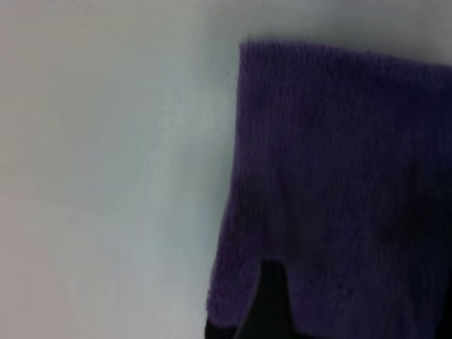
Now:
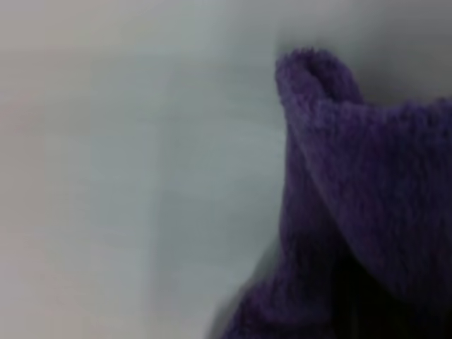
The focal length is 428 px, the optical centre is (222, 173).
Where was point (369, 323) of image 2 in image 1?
on the gripper
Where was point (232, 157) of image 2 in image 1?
out of view
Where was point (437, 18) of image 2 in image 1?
out of view
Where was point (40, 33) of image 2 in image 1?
out of view
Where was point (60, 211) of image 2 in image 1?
out of view
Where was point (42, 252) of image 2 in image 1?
out of view
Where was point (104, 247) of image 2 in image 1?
out of view
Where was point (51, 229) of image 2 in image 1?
out of view
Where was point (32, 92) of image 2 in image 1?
out of view
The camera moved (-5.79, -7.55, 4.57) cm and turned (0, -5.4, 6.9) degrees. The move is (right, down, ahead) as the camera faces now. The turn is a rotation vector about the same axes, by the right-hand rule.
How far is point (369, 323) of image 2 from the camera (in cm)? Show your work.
Match in image 1: it moves with the camera, so can't triangulate
Depth ~ 8.9 cm
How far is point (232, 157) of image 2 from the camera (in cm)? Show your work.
Match in image 1: out of view, so can't triangulate
Depth ~ 11.4 cm
